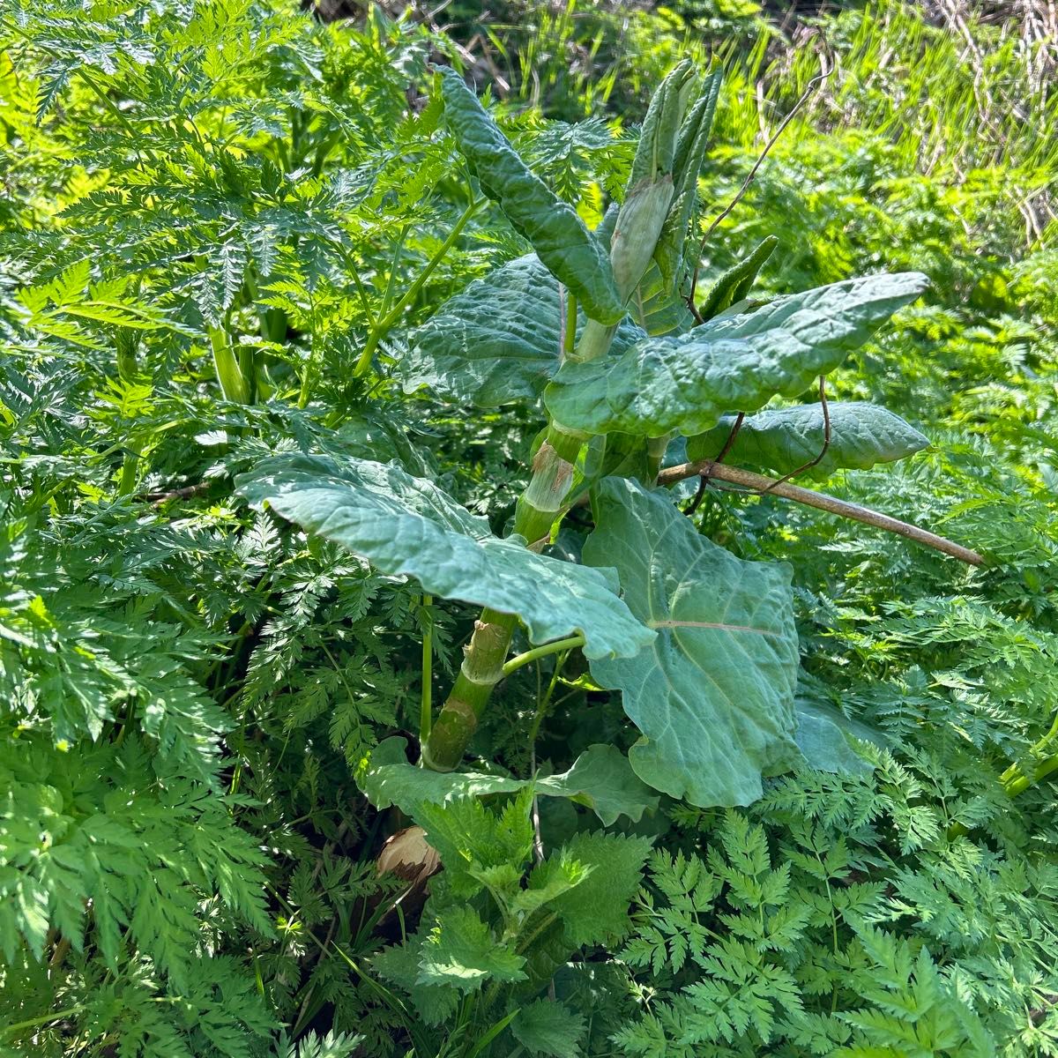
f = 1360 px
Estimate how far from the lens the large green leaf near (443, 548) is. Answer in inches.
30.6 in
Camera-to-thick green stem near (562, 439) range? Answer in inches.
35.6 in
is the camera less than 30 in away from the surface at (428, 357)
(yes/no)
no
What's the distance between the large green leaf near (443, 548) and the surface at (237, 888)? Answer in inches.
9.1 in
